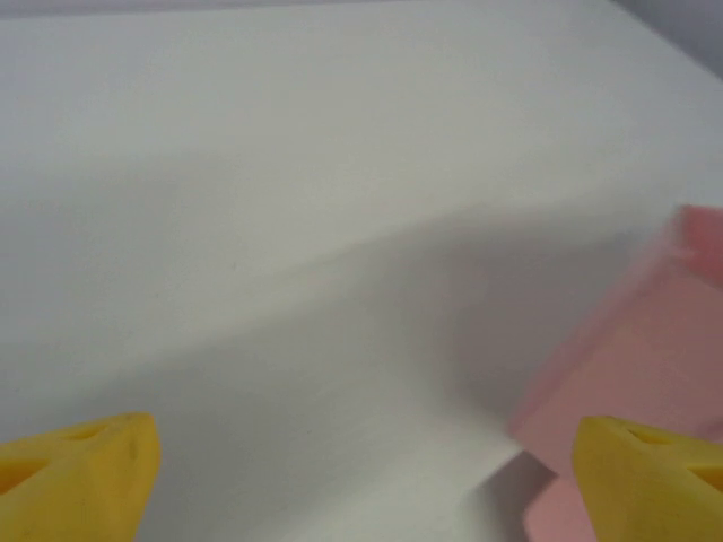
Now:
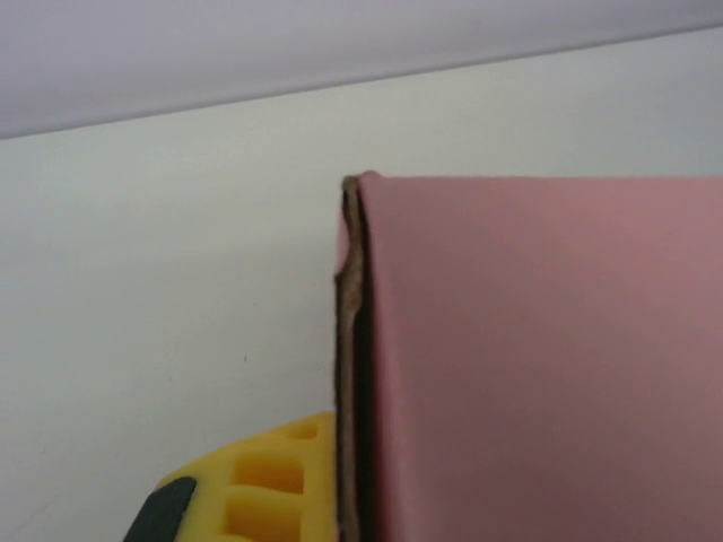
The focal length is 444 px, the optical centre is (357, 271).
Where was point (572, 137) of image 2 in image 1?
[463, 64]
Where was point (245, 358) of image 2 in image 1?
[227, 264]
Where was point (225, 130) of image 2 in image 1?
[118, 37]
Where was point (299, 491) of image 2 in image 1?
on the gripper
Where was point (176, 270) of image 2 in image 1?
[112, 185]
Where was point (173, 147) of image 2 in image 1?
[53, 52]
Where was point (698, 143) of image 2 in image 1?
[551, 74]
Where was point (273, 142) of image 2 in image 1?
[183, 54]
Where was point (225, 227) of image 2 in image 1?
[156, 139]
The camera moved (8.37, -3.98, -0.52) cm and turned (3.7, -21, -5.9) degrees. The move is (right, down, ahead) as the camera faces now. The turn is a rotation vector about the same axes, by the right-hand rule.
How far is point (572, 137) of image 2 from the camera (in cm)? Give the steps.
Same point in image 1: (463, 64)
Lens distortion: small
With the camera's turn undone = (463, 64) rotated by (-3.7, 21, 5.9) degrees = (679, 86)
Shift in x = 679 − 572 = 107 px
Pixels from centre = 679 − 357 = 322 px
Depth = (focal length × move right − pixels from centre × move ahead) / shift = (444 × 8.37 − 322 × (-0.52)) / 107 = (3716.28 − (-167.44)) / 107 = 3883.72 / 107 = 36.3 cm
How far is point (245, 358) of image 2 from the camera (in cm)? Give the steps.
Same point in image 1: (227, 264)
Lens distortion: small
With the camera's turn undone = (227, 264) rotated by (-3.7, 21, 5.9) degrees = (393, 288)
Shift in x = 393 − 245 = 148 px
Pixels from centre = 393 − 357 = 36 px
Depth = (focal length × move right − pixels from centre × move ahead) / shift = (444 × 8.37 − 36 × (-0.52)) / 148 = (3716.28 − (-18.72)) / 148 = 3735 / 148 = 25.2 cm
